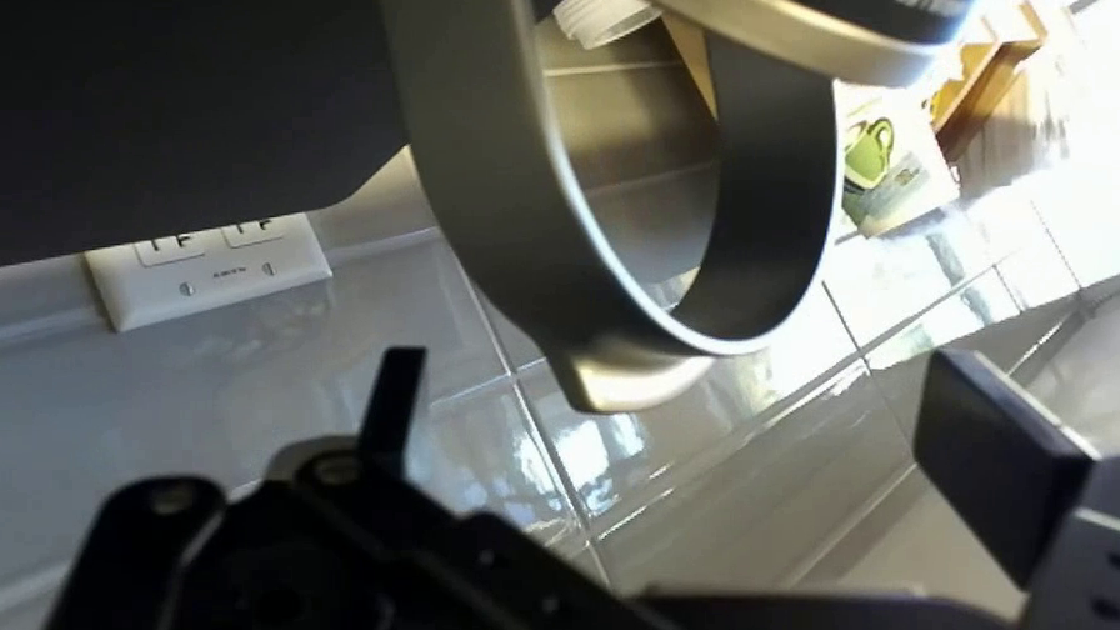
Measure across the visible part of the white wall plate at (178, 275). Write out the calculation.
True size ≈ 11.5 cm
Opposite edges: (100, 293), (316, 237)
Size in the image = √((316 - 100)² + (293 - 237)²) = 223 px
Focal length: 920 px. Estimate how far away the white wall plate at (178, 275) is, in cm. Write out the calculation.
Depth = focal length × true size / size in the image = 920 × 11.5 / 223 = 47.4 cm
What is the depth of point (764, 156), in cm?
22.0
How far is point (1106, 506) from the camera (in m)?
0.107
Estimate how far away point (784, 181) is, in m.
0.216
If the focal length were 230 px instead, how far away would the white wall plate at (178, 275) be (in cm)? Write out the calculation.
Depth = focal length × true size / size in the image = 230 × 11.5 / 223 = 11.9 cm
